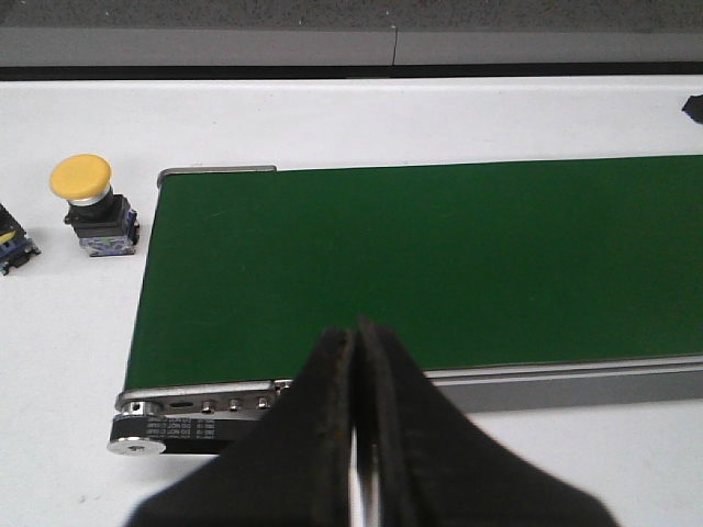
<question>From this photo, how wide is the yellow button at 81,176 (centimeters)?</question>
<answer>~3.7 centimeters.</answer>
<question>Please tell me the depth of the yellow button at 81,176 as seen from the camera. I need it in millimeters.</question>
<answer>~356 millimeters.</answer>
